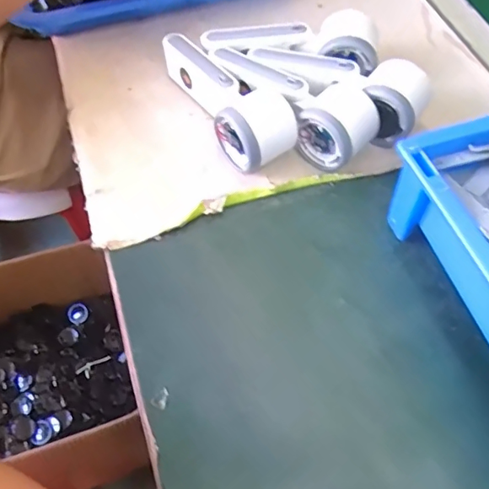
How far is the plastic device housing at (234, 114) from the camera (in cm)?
46.4
